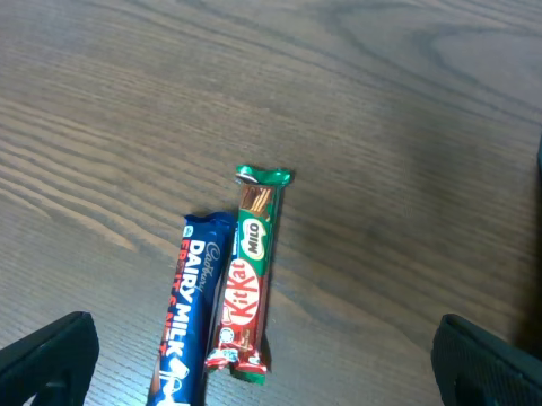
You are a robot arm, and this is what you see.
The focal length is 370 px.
Prompt: Which of the spot at pixel (501, 27) and the spot at pixel (174, 291) is the camera farther from?
Response: the spot at pixel (501, 27)

Prompt: Which of the spot at pixel (128, 238) and the spot at pixel (191, 307) is the camera farther from?
Response: the spot at pixel (128, 238)

Prompt: Which of the spot at pixel (241, 224) and the spot at pixel (366, 105) is the camera farther from?
Response: the spot at pixel (366, 105)

Prompt: Find out if the spot at pixel (86, 54) is farther than 60 cm from the camera
(yes/no)
Response: no

